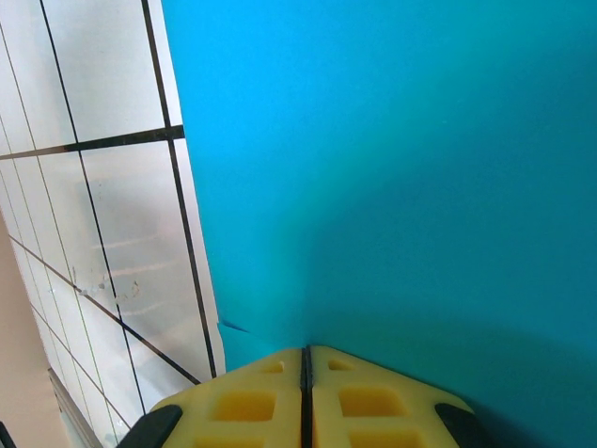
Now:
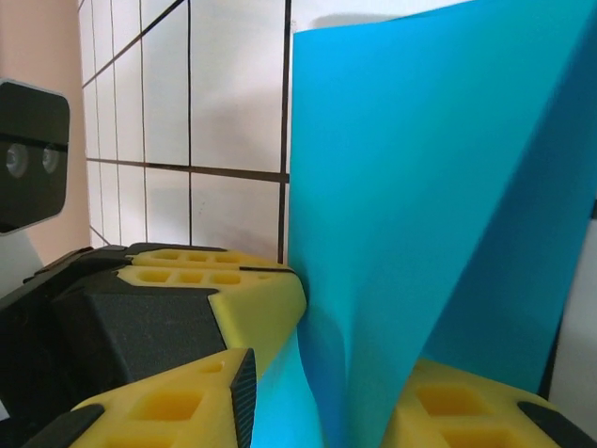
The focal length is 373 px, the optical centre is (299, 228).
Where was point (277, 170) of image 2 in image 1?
[161, 125]
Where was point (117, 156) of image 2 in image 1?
[10, 151]
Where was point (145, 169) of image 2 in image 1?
[38, 158]
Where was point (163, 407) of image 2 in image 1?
on the gripper
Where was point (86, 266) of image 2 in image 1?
moved
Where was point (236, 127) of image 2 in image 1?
[108, 80]
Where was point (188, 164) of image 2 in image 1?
[75, 141]
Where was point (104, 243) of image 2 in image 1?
[27, 251]
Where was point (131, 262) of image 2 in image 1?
moved
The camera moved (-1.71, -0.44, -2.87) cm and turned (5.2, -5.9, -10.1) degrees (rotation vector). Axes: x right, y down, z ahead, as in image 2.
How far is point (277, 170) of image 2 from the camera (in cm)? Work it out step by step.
In image 1: (161, 125)
Lens distortion: small
Corrected for the turn = (161, 125) rotated by (-5.2, 5.9, 10.1) degrees = (222, 145)
Disparity in x = 222 - 277 = -55 px
Pixels from centre = 222 - 299 = -77 px
Depth = (focal length * move right - pixels from centre * move ahead) / disparity = (373 * (-1.71) - (-77) * (-2.87)) / (-55) = (-637.83 - 220.99) / (-55) = -858.82 / (-55) = 15.6 cm
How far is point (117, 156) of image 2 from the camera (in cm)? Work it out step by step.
In image 1: (10, 151)
Lens distortion: small
Corrected for the turn = (10, 151) rotated by (-5.2, 5.9, 10.1) degrees = (85, 148)
Disparity in x = 85 - 117 = -32 px
Pixels from centre = 85 - 299 = -214 px
Depth = (focal length * move right - pixels from centre * move ahead) / disparity = (373 * (-1.71) - (-214) * (-2.87)) / (-32) = (-637.83 - 614.18) / (-32) = -1252.01 / (-32) = 39.1 cm
